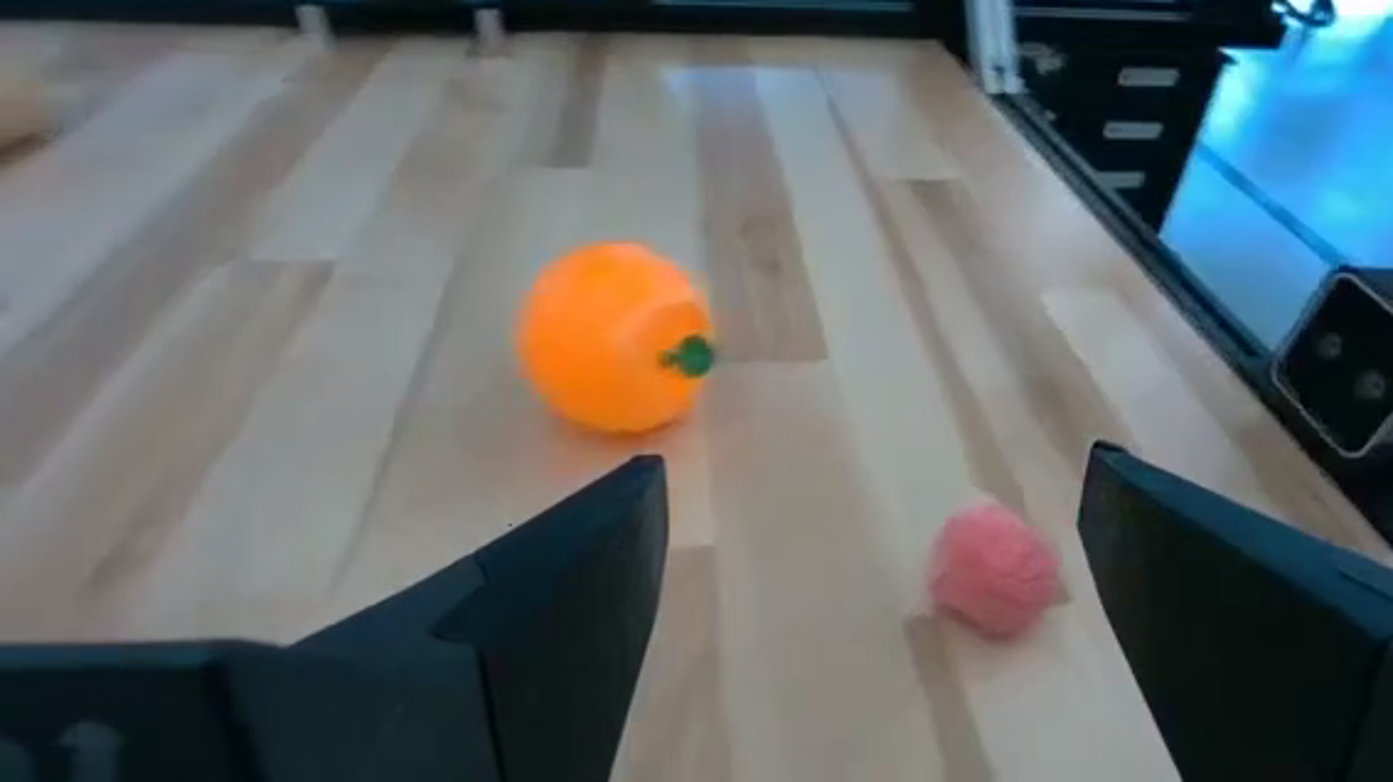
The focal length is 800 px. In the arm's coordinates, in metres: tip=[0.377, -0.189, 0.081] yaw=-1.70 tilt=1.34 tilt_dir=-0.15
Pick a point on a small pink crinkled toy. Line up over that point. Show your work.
Small pink crinkled toy: at (993, 559)
Spot straight below the gripper: below the picture
Gap right in the picture ≈ 0.041 m
Gap up in the picture ≈ 0.047 m
Picture right, in the arm's axes = (cos(yaw), sin(yaw)) = (cos(-1.70), sin(-1.70)) = (-0.129, -0.992)
Picture up, in the arm's axes = (-sin(yaw), cos(yaw)) = (0.992, -0.129)
Move = gap right · picture right + gap up · picture up = 0.041 · (-0.129, -0.992) + 0.047 · (0.992, -0.129) = (0.041, -0.047) m
Goal = tip + move = (0.377, -0.189) + (0.041, -0.047) = (0.418, -0.236) m
Length of the move = √(0.041² + (-0.047)²) = 0.062 m
Already lined up (within 0.02 m)? 0.062 ≥ 0.02, so no
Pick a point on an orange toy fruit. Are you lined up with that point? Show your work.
Orange toy fruit: at (616, 318)
Spot straight below the gripper: below the picture
Gap right in the picture ≈ -0.056 m
Gap up in the picture ≈ 0.104 m
Picture right, in the arm's axes = (cos(yaw), sin(yaw)) = (cos(-1.70), sin(-1.70)) = (-0.129, -0.992)
Picture up, in the arm's axes = (-sin(yaw), cos(yaw)) = (0.992, -0.129)
Move = gap right · picture right + gap up · picture up = -0.056 · (-0.129, -0.992) + 0.104 · (0.992, -0.129) = (0.110, 0.042) m
Goal = tip + move = (0.377, -0.189) + (0.110, 0.042) = (0.487, -0.147) m
Length of the move = √(0.110² + 0.042²) = 0.118 m
Lined up (within 0.02 m)? 0.118 ≥ 0.02, so no
